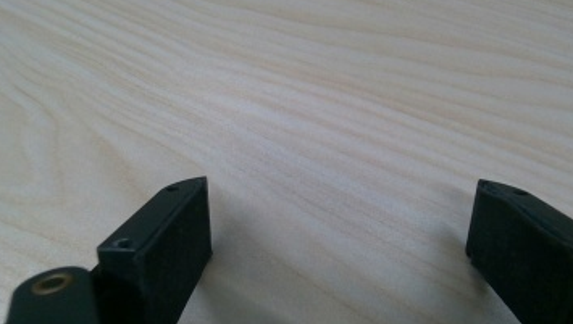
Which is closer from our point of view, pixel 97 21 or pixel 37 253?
pixel 37 253

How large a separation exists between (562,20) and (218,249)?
17.4cm

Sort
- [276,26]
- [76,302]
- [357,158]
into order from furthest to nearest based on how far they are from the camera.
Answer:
1. [276,26]
2. [357,158]
3. [76,302]

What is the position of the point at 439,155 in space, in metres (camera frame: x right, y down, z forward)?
(0.052, -0.002, 0.116)

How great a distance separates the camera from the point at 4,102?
137 millimetres

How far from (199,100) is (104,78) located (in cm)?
4.1

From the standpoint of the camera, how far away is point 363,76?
0.137 metres

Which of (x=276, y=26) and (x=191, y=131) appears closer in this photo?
(x=191, y=131)

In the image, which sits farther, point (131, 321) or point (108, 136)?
point (108, 136)

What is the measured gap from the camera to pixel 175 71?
142mm

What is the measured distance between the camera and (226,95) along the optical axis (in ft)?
0.441

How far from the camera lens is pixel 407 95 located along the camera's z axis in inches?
5.15

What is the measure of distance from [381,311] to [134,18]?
0.155 meters

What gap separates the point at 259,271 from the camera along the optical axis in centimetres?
9.9

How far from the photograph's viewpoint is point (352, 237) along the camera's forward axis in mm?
103

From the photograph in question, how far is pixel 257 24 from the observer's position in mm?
155

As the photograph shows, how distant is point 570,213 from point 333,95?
0.284 feet

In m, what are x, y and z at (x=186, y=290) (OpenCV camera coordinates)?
(-0.021, 0.028, 0.076)

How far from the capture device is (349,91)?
0.133m

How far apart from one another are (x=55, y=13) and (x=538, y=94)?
0.207m

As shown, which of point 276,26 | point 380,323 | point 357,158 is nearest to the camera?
point 380,323

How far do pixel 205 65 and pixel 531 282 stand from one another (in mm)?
128

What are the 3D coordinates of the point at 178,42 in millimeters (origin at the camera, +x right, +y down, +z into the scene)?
(-45, -50, 151)
